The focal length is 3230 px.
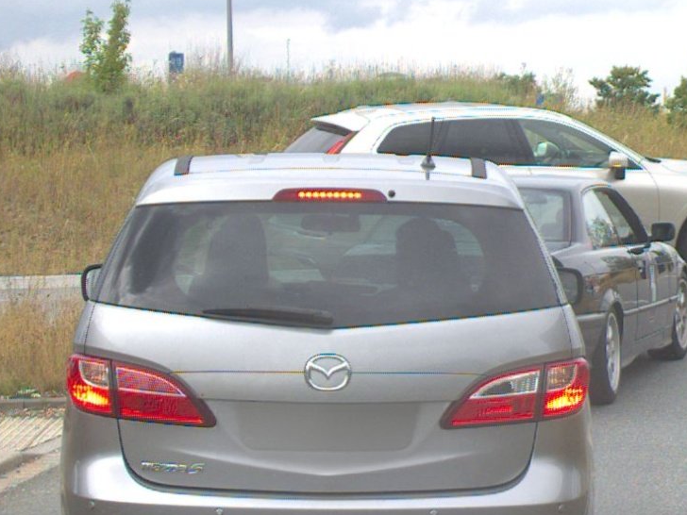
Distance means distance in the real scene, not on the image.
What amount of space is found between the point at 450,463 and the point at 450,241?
0.68 meters

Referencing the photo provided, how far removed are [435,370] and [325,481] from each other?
476mm

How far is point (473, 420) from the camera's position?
9.88 metres

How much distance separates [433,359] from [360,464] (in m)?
0.41

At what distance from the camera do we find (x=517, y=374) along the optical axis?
9.91m

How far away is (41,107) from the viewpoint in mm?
38280

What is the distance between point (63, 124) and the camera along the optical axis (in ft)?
125

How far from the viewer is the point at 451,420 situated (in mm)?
9913

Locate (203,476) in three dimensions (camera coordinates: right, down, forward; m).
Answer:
(-0.43, 0.67, 9.93)

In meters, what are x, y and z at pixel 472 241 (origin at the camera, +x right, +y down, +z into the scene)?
(0.40, -0.05, 9.92)

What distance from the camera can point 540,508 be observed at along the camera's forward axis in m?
9.87

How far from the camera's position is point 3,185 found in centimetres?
3550

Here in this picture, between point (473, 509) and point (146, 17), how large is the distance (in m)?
31.6

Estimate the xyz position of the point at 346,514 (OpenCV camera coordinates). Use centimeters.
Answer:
(1, 78, 990)

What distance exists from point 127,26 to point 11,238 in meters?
9.22

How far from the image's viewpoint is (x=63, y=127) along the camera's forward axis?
38.1m

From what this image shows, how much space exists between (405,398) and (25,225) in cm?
2432

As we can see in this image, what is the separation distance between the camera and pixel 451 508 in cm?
990
